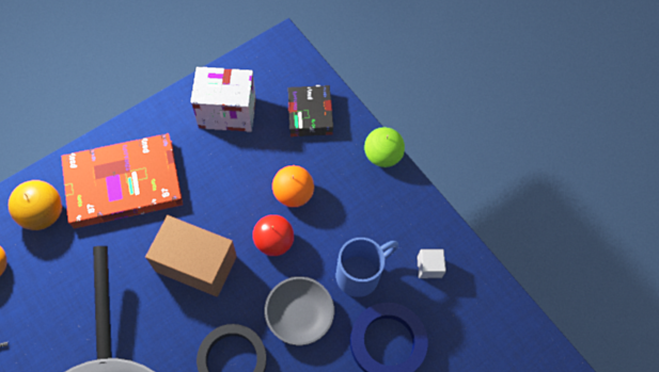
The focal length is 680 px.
Looking at this photo, what's the depth of the box near <191, 256>?
3.3 feet

Could you estimate how much farther the spot at pixel <590, 113> is from the camera than the spot at pixel <98, 164>?
3.2 feet

Determine whether the spot at pixel <208, 46> is positioned at a distance of less than 4.7 feet from the camera. (yes/no)
no

How far does the camera sit from the spot at pixel <31, 119>?
6.6 feet

How far is the spot at pixel <511, 63> from me, looking through this camera?
7.1 feet

Would you say the spot at pixel <216, 251> sits under 4 feet away from the camera? (yes/no)
yes

